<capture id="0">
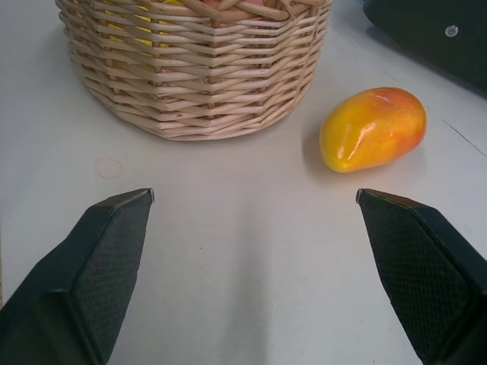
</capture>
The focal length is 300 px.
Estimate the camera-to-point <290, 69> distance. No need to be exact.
207 millimeters.
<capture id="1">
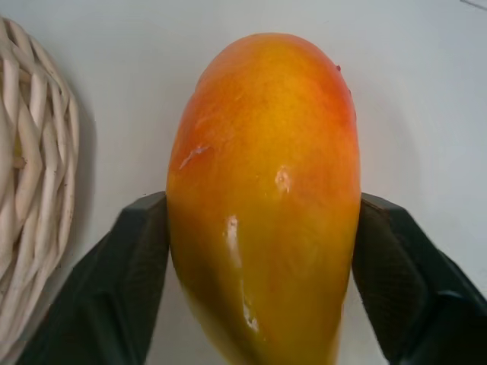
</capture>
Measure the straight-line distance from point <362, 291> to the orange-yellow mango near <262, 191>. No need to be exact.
41 millimeters.
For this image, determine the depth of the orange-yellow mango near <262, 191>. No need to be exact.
67 millimeters.
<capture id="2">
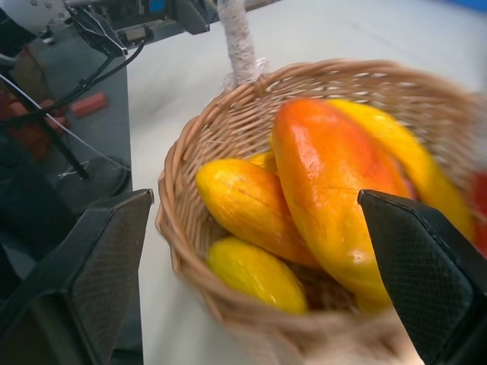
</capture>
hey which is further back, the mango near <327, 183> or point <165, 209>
Point <165, 209>.
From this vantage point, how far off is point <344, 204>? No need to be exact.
138 millimeters.
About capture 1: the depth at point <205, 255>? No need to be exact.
70 millimeters.
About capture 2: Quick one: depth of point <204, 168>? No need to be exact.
199 millimeters.
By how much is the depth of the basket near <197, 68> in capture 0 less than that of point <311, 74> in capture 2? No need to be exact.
64 millimeters.
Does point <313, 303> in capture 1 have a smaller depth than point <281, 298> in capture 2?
Yes.
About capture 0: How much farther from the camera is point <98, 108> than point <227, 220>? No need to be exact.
37 millimeters.
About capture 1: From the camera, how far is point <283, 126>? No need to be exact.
71 millimeters.
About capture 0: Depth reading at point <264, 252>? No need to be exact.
180 millimeters.
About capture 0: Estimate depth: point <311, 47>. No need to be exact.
213 millimeters.
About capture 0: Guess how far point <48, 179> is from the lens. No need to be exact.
182 millimeters.
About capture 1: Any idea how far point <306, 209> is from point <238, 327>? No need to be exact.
30 millimeters.
